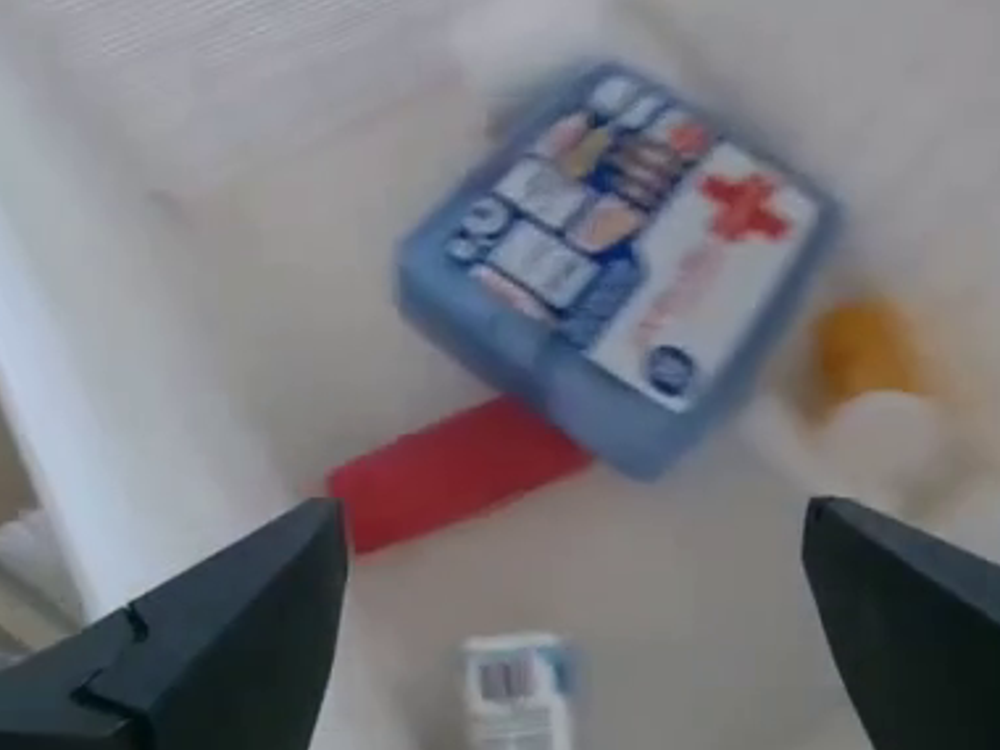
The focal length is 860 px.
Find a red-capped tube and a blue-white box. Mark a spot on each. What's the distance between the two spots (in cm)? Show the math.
Red-capped tube: at (446, 467), depth ≈ 35.3 cm
Blue-white box: at (619, 261), depth ≈ 33.6 cm
Offset across the image ≈ 10.7 cm
Depth offset = 35.3 - 33.6 = 1.7 cm
Distance = sqrt(offset across the image^2 + depth offset^2) = sqrt(10.7^2 + 1.7^2) = 10.8 cm
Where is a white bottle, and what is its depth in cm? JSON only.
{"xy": [522, 717], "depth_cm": 30.2}
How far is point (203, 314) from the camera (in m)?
0.370
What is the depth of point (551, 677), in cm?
30.8
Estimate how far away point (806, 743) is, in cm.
33.7
